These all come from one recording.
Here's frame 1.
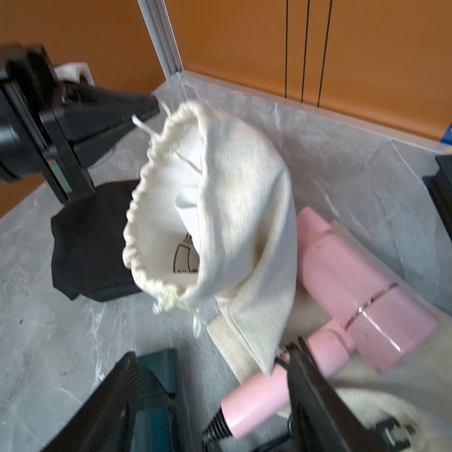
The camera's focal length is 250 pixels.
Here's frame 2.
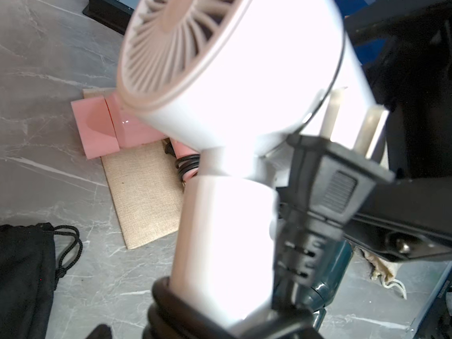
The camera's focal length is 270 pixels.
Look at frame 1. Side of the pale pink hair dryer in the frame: right.
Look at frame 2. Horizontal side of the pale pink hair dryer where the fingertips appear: right
